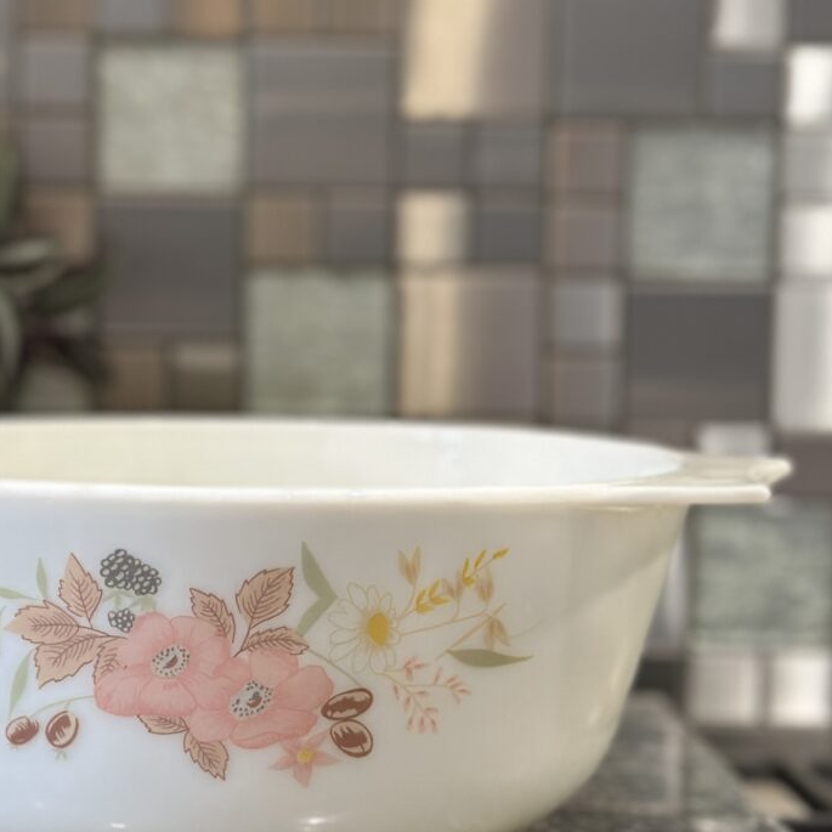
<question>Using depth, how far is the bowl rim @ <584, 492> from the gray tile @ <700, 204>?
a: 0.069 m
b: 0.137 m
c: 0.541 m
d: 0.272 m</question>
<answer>d: 0.272 m</answer>
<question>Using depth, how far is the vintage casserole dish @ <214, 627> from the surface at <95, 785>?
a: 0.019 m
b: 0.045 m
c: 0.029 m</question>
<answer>b: 0.045 m</answer>
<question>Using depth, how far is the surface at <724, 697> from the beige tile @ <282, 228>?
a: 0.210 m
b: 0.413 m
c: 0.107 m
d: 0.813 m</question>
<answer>a: 0.210 m</answer>
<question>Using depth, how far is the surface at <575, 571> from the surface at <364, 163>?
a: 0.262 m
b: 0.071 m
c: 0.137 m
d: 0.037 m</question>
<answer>a: 0.262 m</answer>
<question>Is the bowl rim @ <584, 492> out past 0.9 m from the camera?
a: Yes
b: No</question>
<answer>b: No</answer>
